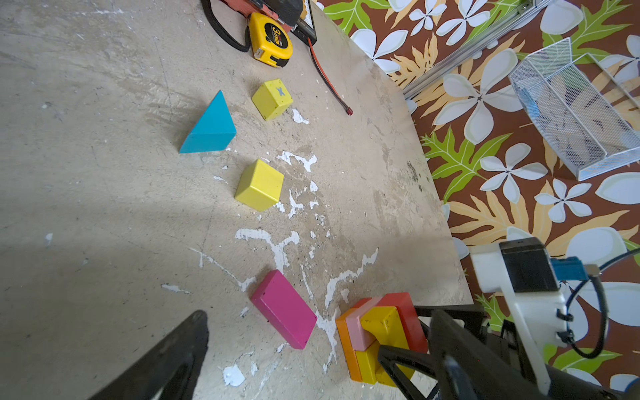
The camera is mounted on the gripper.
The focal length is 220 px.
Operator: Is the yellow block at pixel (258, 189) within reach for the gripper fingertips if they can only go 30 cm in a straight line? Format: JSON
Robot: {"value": true}
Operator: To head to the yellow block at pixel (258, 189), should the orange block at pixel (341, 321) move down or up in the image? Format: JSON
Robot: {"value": "up"}
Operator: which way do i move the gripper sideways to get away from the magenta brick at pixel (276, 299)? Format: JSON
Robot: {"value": "right"}
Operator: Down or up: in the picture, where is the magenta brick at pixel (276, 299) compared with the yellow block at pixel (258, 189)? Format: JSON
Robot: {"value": "down"}
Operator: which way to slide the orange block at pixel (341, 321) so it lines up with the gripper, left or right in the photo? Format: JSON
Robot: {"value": "left"}
